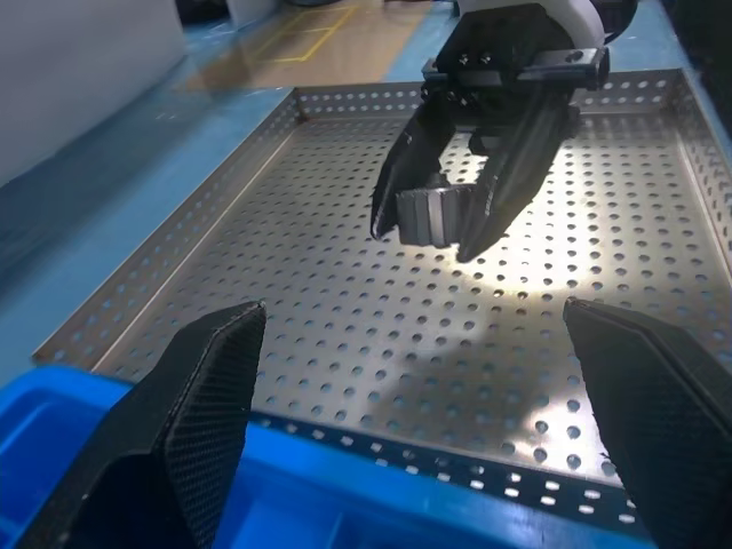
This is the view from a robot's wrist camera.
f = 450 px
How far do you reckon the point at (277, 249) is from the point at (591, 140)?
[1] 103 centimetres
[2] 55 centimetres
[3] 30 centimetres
3
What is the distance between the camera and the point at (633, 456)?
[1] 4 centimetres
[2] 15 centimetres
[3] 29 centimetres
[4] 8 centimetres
4
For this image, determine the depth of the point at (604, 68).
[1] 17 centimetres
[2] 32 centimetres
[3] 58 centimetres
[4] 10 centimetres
1
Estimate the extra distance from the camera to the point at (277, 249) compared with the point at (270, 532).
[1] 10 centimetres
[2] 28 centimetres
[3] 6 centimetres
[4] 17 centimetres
4
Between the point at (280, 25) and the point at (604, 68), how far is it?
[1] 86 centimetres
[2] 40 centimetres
1
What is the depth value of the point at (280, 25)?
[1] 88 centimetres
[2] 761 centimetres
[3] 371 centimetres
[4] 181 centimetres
1
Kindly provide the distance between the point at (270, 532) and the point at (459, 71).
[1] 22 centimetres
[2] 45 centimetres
1
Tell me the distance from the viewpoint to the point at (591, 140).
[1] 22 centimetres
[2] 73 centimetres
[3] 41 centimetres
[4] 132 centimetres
3
